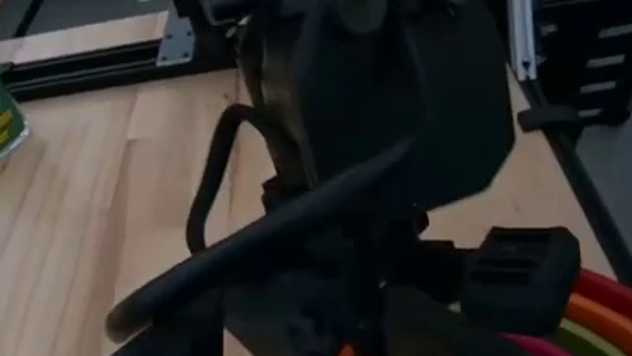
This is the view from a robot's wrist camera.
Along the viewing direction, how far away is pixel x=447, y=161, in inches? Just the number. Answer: 5.9
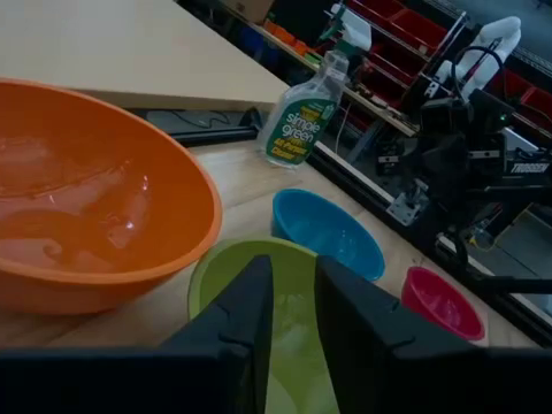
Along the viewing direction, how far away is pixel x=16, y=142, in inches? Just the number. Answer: 11.9
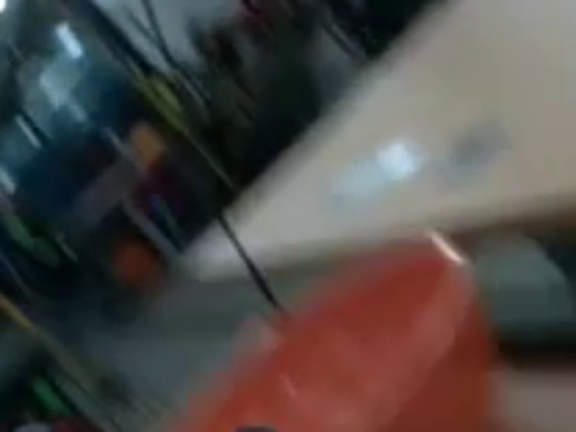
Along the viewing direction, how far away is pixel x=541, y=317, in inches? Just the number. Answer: 22.3
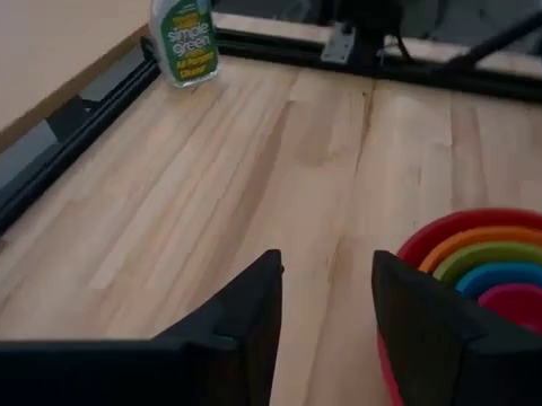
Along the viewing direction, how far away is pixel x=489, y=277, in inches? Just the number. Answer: 11.8
